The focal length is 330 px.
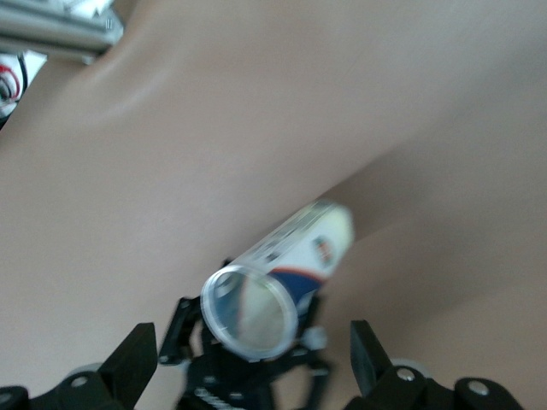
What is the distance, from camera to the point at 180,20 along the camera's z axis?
1.325ft

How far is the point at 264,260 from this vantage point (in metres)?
0.262

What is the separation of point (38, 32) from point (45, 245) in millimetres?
384

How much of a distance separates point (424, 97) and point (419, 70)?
0.029m

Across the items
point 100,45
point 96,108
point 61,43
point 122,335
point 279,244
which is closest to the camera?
point 279,244

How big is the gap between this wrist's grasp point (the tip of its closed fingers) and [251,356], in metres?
0.108

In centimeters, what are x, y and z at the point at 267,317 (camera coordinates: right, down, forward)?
(-0.6, 8.7, 25.9)

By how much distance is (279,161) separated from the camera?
42.2 cm

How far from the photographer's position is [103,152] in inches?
19.44

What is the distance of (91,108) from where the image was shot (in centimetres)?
47.4

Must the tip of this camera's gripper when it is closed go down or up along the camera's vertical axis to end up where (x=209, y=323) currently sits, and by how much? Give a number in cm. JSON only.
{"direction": "down", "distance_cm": 3.4}

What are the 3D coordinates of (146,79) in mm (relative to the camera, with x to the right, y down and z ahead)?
(-172, -170, 437)

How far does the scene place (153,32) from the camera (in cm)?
41.7

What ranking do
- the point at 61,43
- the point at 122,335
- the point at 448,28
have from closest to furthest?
1. the point at 448,28
2. the point at 61,43
3. the point at 122,335

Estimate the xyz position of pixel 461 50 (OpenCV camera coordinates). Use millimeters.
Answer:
(188, -158, 332)

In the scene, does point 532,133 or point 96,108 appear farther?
point 96,108

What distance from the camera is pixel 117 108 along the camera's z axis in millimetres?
463

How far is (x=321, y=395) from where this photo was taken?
0.273 metres

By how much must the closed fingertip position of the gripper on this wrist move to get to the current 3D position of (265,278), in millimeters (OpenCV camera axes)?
(3, -7, 79)

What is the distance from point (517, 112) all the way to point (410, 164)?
0.113m

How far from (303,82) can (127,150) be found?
0.274 m

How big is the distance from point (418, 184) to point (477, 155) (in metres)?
0.067

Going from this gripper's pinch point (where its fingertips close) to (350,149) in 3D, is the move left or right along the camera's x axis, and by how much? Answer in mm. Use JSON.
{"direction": "right", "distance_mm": 100}

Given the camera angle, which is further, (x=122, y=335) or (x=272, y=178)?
(x=122, y=335)

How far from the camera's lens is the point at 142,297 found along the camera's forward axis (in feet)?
1.835

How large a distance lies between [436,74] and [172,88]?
318 millimetres

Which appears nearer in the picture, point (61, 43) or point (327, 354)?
point (61, 43)
